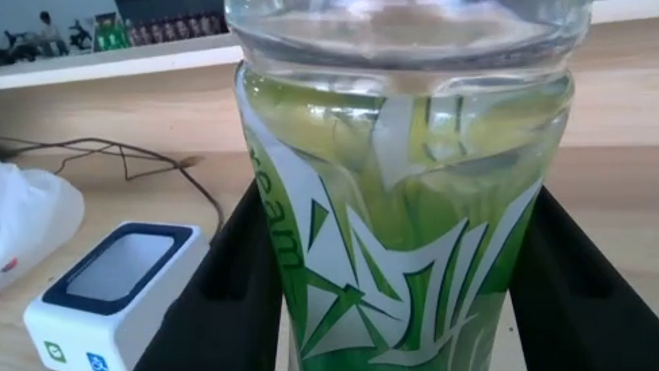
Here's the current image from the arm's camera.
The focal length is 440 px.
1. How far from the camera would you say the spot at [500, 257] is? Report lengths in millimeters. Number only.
87
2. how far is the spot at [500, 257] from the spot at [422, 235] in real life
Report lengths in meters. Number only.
0.021
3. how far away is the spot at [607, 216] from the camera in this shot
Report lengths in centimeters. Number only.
38.1
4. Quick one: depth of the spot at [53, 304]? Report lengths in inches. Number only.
13.1
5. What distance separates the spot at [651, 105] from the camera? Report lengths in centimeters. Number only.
44.8
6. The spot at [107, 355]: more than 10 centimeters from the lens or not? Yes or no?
yes
